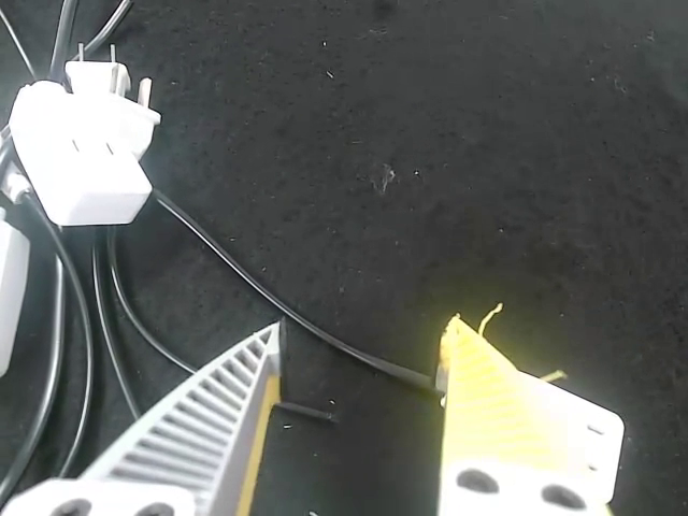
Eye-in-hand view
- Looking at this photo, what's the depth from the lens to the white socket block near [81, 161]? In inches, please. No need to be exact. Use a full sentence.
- The depth of the white socket block near [81, 161] is 6 in.
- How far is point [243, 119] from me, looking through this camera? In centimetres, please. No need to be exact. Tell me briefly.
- Along the camera's viewing axis, point [243, 119] is 22 cm out.
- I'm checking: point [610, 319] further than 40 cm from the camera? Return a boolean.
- false
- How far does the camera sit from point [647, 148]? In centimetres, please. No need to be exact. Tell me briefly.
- Point [647, 148] has a depth from the camera of 25 cm.
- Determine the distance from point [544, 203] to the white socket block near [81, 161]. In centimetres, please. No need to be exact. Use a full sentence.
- The vector from point [544, 203] to the white socket block near [81, 161] has a length of 19 cm.
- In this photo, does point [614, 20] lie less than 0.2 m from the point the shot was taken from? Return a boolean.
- false
